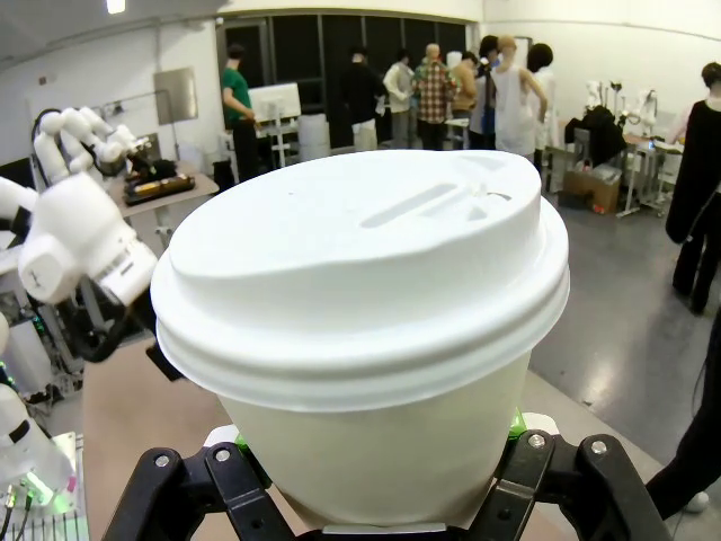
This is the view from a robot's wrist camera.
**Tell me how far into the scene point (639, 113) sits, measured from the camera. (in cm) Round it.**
355

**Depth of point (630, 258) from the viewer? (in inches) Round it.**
118

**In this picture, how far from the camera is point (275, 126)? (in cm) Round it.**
505

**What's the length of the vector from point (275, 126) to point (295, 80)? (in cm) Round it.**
175

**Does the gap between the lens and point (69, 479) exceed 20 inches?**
yes

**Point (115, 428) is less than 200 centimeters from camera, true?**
yes

